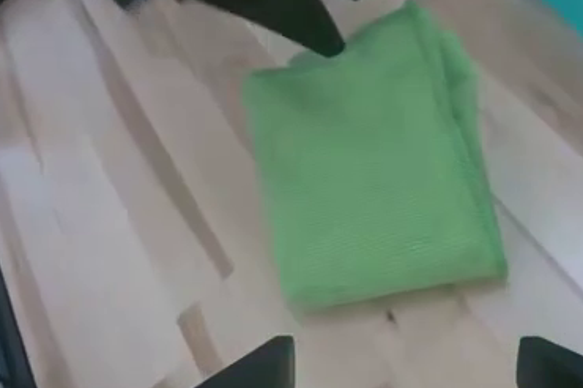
> Please report the distance between the lens and the green towel.
(a) 56.4cm
(b) 245.2cm
(c) 117.6cm
(d) 27.0cm
(d)
> Is the width of the green towel above 20cm?
(a) No
(b) Yes
(a)
